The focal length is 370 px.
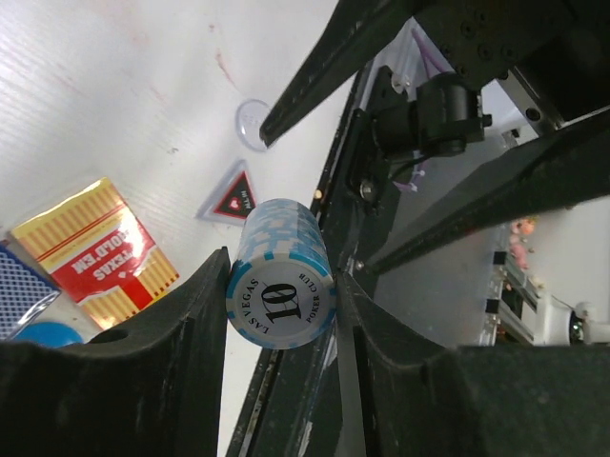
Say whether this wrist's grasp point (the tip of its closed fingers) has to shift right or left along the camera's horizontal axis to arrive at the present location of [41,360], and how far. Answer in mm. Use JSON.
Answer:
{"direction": "left", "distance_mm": 18}

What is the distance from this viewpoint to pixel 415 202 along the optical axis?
580mm

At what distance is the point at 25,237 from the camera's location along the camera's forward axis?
22.2cm

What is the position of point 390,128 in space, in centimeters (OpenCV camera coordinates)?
(10.6, -13.4, 47.5)

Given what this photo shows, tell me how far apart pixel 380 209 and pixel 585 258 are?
2.05 meters

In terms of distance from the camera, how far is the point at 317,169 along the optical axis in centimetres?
43.4

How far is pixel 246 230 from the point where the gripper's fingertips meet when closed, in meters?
0.03

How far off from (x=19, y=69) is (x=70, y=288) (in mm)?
146

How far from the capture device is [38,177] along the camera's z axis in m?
0.24

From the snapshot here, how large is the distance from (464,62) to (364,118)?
358mm

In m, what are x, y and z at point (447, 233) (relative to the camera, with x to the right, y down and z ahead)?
(0.044, 0.000, 0.118)

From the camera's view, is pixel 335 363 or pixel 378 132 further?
pixel 378 132

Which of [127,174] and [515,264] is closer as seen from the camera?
[127,174]

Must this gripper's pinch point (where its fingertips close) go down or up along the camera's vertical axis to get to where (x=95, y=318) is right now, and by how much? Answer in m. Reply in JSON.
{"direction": "down", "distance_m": 0.039}

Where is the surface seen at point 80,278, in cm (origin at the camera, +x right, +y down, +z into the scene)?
(-14.8, 3.0, 24.1)

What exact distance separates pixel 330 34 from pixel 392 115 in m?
0.39

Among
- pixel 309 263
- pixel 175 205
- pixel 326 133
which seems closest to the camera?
pixel 309 263

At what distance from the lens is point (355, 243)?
47.5 centimetres

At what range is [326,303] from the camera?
10.7 cm

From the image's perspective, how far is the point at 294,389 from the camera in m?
0.40

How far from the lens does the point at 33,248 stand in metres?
0.22

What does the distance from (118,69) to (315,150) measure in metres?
0.22

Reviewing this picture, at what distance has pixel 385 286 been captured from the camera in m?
0.52

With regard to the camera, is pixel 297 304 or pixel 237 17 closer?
pixel 297 304

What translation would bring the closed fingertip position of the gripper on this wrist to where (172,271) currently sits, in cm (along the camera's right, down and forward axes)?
(-9.7, 1.1, 13.6)

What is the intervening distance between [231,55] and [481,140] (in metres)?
0.28

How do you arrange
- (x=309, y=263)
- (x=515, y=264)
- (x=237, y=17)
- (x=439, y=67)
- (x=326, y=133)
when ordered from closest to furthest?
(x=309, y=263), (x=237, y=17), (x=326, y=133), (x=439, y=67), (x=515, y=264)
